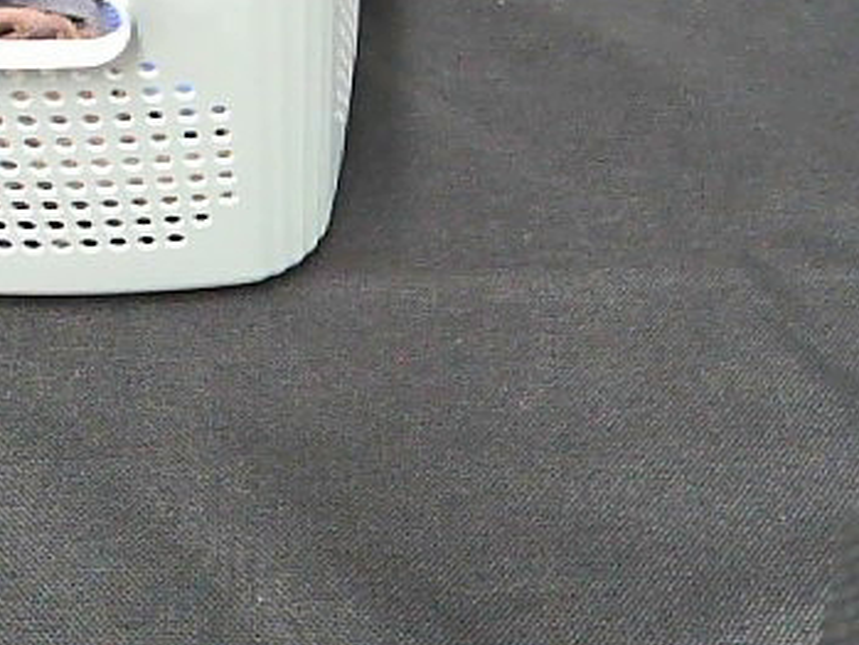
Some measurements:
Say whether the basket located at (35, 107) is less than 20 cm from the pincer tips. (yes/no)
No.
